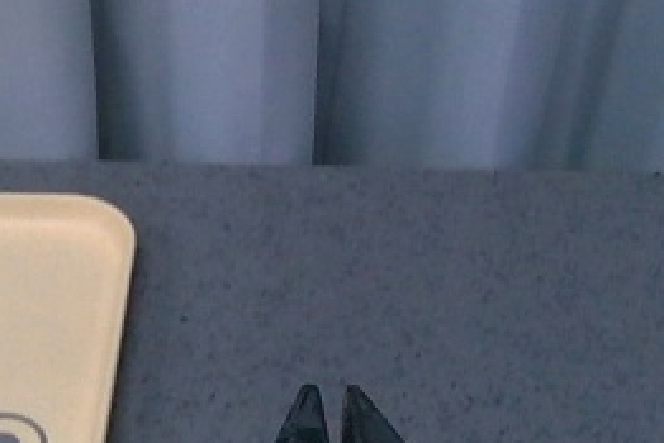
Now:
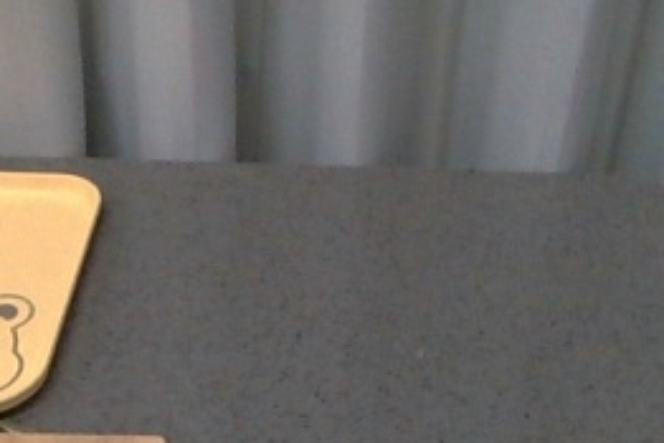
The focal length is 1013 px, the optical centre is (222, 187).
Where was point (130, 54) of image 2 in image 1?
[164, 11]
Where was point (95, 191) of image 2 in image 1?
[124, 222]
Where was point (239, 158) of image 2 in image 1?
[320, 157]
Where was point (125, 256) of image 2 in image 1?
[179, 333]
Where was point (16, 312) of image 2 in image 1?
out of view
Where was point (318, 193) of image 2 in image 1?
[446, 215]
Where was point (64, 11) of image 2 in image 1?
out of view
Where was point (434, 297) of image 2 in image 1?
out of view
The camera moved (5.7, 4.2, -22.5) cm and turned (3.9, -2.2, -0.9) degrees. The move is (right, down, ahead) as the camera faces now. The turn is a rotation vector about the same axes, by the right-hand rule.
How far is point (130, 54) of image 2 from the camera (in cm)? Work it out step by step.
Same point in image 1: (164, 11)
Lens distortion: small
Without the rotation = (164, 11) rotated by (-3.9, 2.2, 0.9) degrees = (206, 81)
Shift in x = 206 - 130 = 76 px
Pixels from centre = 206 - 222 = -16 px
Depth = (focal length × move right - pixels from centre × move ahead) / shift = (1013 × 5.7 - (-16) × (-22.5)) / 76 = (5774.1 - 360) / 76 = 5414.1 / 76 = 71.2 cm
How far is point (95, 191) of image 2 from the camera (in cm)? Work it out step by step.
Same point in image 1: (124, 222)
Lens distortion: small
Without the rotation = (124, 222) rotated by (-3.9, 2.2, 0.9) degrees = (162, 290)
Shift in y = 290 - 191 = 99 px
Pixels from centre = 290 - 187 = 103 px
Depth = (focal length × move down - pixels from centre × move ahead) / shift = (1013 × 4.2 - 103 × (-22.5)) / 99 = (4254.6 - (-2317.5)) / 99 = 6572.1 / 99 = 66.4 cm
